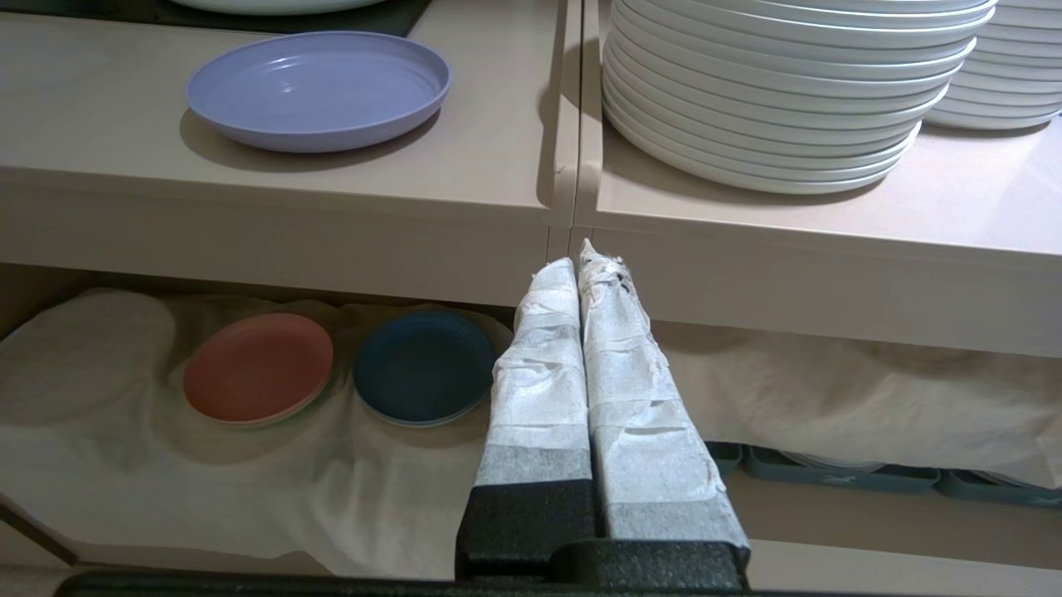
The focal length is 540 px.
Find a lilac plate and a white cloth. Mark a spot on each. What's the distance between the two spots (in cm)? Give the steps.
Lilac plate: pixel (329, 89), depth ≈ 43.7 cm
White cloth: pixel (337, 486), depth ≈ 66.9 cm
Offset in the image plane ≈ 41.2 cm
Depth offset = 66.9 − 43.7 = 23.2 cm
Total distance = √(offset in the image plane² + depth offset²) = √(41.2² + 23.2²) = 47.3 cm
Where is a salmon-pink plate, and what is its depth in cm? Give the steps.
Pixel: (260, 367)
Opposite edges: (184, 385), (332, 355)
Size in the image = √((332 − 184)² + (385 − 355)²) = 151 px
Physical size ≈ 19.1 cm
Distance = focal length × physical size ÷ size in the image = 540 × 19.1 ÷ 151 = 68.3 cm
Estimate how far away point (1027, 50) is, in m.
0.40
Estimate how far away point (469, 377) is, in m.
0.72
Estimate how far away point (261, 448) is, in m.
0.66
